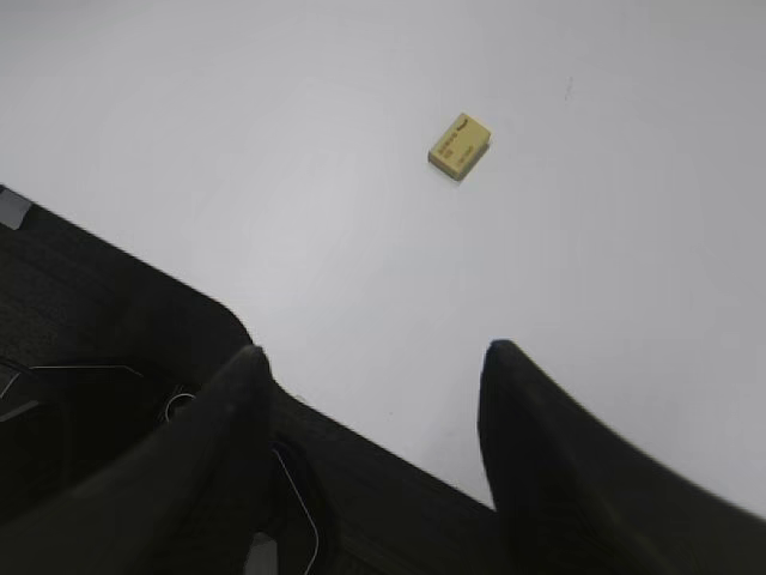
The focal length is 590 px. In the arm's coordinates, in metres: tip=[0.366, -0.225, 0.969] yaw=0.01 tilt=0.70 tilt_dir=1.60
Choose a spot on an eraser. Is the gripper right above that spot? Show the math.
Eraser: pixel (463, 143)
Spot straight below the gripper: (380, 414)
Offset right in the picture ≈ 0.049 m
Offset up in the picture ≈ 0.147 m
Picture right, in the arm's axes = (cos(yaw), sin(yaw)) = (cos(0.01), sin(0.01)) = (1.000, 0.010)
Picture up, in the arm's axes = (-sin(yaw), cos(yaw)) = (-0.010, 1.000)
Move = offset right × picture right + offset up × picture up = 0.049 × (1.000, 0.010) + 0.147 × (-0.010, 1.000) = (0.048, 0.147) m
Target = tip + move = (0.366, -0.225) + (0.048, 0.147) = (0.414, -0.078) m
Length of the move = √(0.048² + 0.147²) = 0.155 m
Lined up (within 0.02 m)? 0.155 ≥ 0.02, so no
